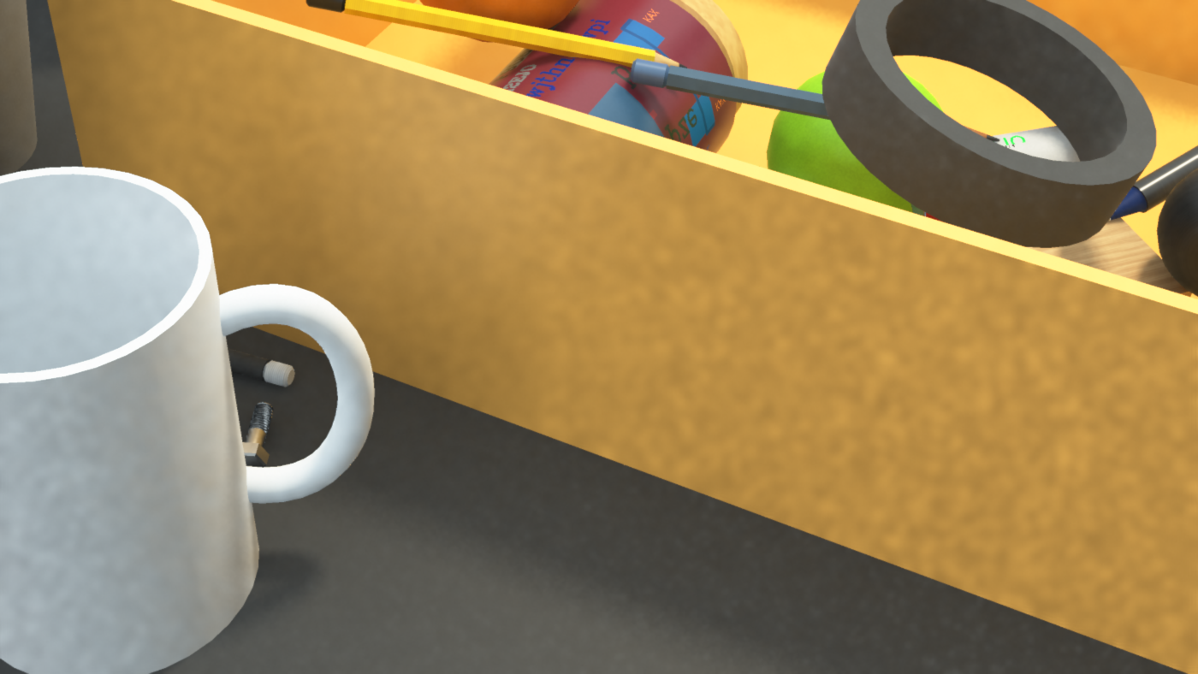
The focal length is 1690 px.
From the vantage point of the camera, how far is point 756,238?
440 millimetres

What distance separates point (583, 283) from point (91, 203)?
0.443 ft

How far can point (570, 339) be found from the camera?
49.5 centimetres

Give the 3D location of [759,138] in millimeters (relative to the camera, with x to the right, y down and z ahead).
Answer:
(61, -75, 643)

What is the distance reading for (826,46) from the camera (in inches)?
27.29

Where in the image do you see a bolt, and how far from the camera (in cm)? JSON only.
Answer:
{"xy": [257, 436], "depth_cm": 51.2}

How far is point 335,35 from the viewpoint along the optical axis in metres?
0.658

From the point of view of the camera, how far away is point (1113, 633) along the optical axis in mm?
469

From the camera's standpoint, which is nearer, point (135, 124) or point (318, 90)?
point (318, 90)

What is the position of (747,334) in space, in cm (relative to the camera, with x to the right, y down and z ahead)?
(4.1, -0.1, 46.2)

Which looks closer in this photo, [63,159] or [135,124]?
[135,124]

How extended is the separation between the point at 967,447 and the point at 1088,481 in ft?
0.106

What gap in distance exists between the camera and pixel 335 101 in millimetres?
478

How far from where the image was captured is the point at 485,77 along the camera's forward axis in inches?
26.32

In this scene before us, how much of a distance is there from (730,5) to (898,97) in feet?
0.879

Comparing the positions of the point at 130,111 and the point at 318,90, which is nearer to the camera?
the point at 318,90

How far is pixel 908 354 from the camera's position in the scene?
0.441 m

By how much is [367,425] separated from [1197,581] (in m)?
0.224
